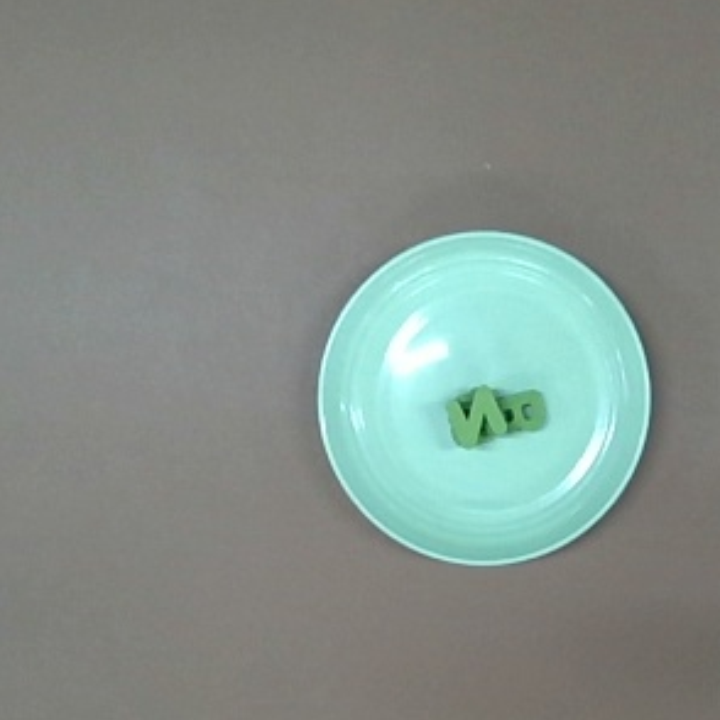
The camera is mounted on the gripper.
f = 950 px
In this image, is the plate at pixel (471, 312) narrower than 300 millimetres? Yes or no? yes
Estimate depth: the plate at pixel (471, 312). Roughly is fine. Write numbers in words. five hundred eighty-seven millimetres
